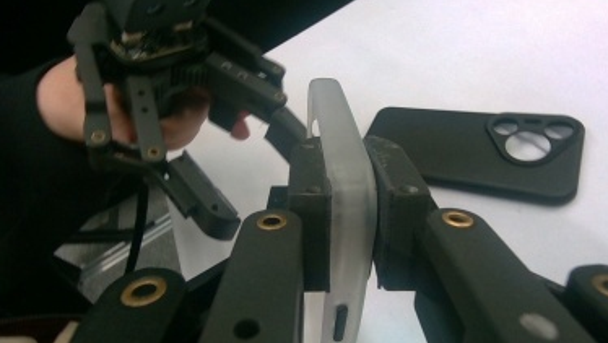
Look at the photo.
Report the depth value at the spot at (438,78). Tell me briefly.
The spot at (438,78) sits about 0.351 m away.
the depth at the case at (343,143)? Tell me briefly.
The camera is 0.100 m from the case at (343,143).
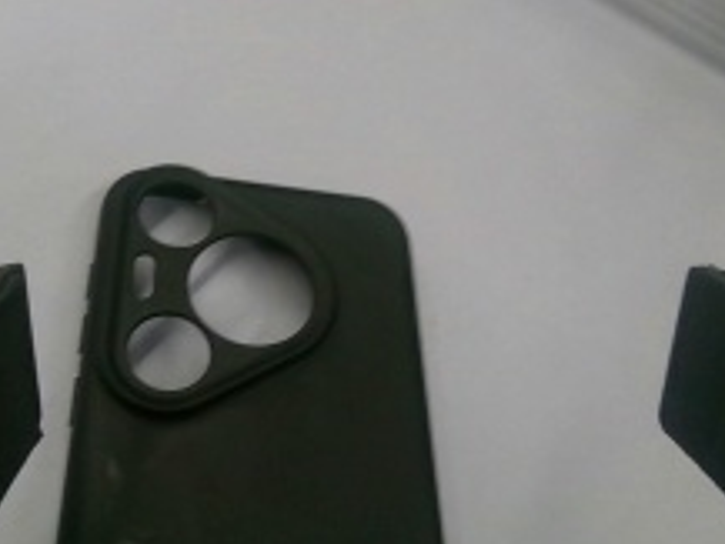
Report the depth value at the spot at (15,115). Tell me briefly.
The spot at (15,115) sits about 0.182 m away.
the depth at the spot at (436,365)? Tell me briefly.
The camera is 0.183 m from the spot at (436,365).
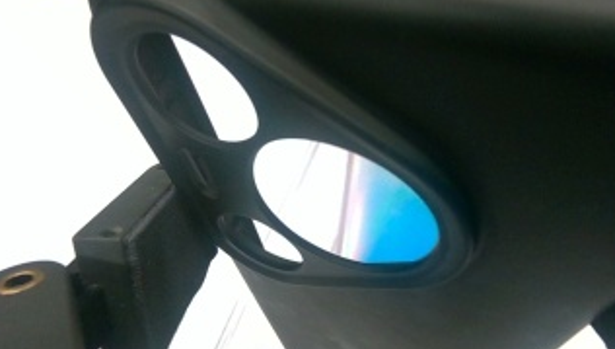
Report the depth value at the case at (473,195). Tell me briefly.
The case at (473,195) sits about 0.061 m away.
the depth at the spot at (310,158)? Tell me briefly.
The camera is 0.257 m from the spot at (310,158).
